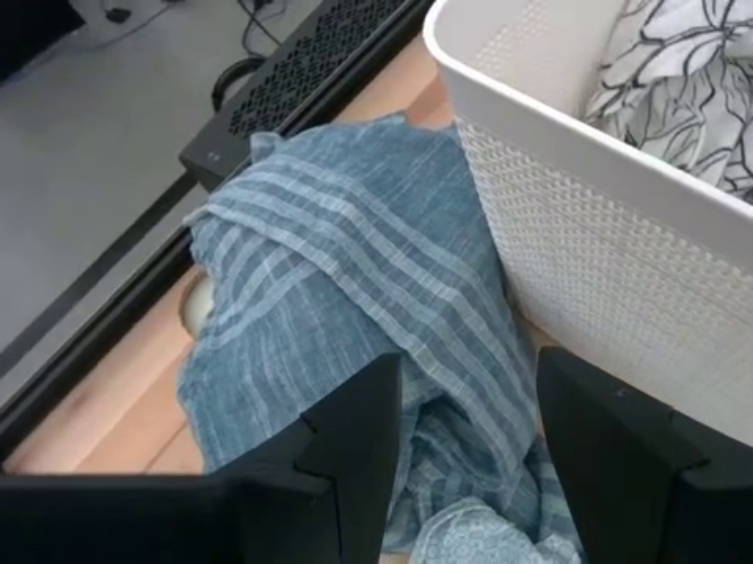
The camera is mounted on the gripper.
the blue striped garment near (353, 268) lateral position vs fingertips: 5 centimetres left.
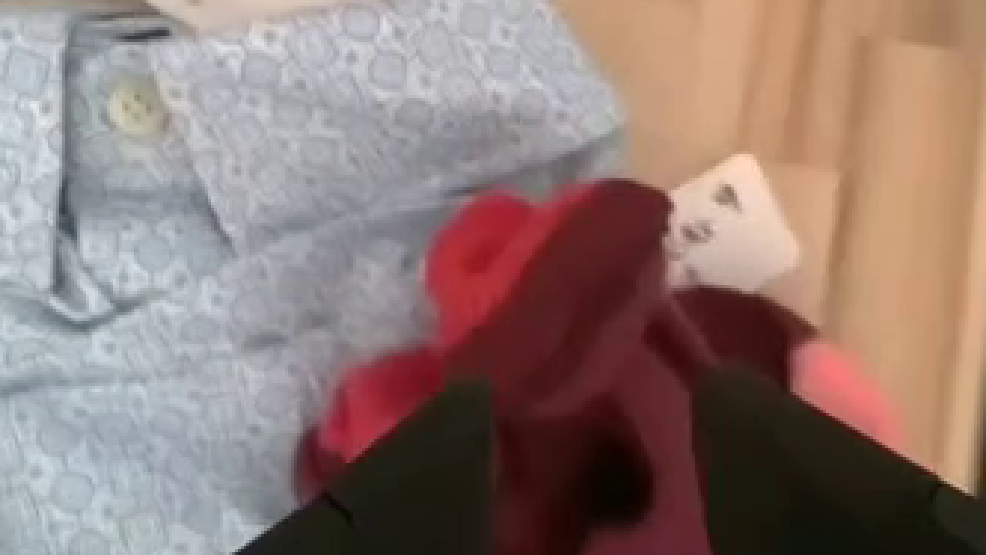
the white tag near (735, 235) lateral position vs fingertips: 5 centimetres right.
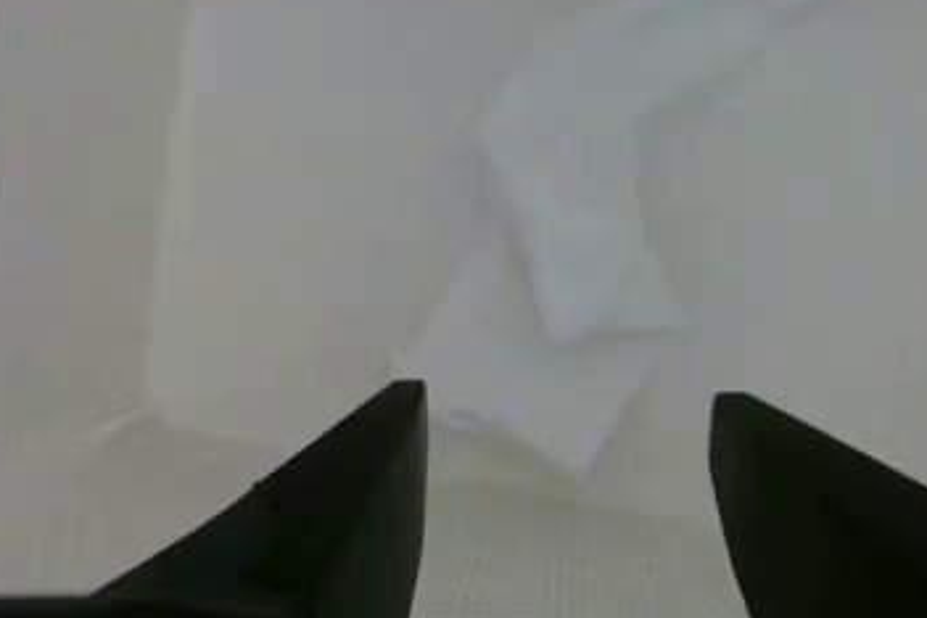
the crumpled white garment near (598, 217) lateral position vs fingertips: 3 centimetres right.
